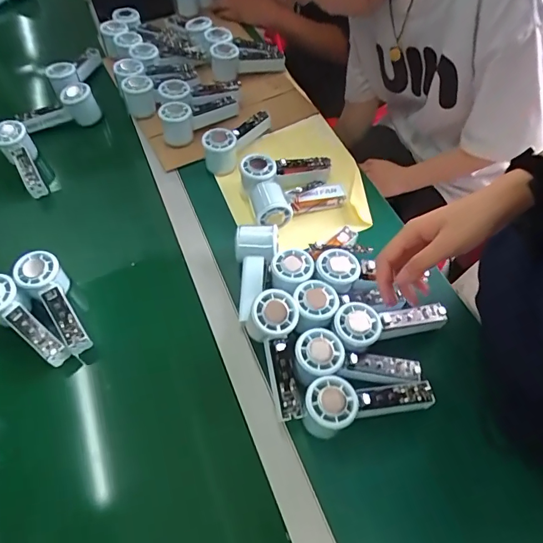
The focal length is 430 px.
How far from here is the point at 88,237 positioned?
2.775ft

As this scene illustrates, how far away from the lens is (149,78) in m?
0.821

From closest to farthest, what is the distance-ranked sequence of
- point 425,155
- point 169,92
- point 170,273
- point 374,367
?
point 374,367, point 170,273, point 169,92, point 425,155

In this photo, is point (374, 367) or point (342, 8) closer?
point (374, 367)

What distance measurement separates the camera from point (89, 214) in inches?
32.27

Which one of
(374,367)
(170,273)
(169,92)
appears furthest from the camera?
(169,92)

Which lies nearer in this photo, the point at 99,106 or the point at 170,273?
the point at 170,273

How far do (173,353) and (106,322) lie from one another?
0.156 m

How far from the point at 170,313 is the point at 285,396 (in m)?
0.337

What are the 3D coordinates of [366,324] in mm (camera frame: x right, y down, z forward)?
(116, 65, 529)

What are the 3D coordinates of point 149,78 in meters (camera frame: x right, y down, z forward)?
(-0.231, -0.367, 0.821)

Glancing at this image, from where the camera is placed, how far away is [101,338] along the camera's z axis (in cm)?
71.2

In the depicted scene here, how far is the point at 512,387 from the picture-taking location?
486 millimetres

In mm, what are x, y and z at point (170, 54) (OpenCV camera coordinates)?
(-211, -452, 900)

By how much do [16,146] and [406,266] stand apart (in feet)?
2.231

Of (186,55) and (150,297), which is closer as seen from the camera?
(150,297)

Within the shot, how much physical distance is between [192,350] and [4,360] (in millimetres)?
312

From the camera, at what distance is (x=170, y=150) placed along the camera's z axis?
30.80 inches

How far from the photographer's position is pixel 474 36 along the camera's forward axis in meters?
0.663

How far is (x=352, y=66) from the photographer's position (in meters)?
0.897

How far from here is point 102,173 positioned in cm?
79.0

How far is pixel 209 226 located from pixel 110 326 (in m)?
0.234

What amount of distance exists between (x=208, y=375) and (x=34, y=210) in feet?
1.473
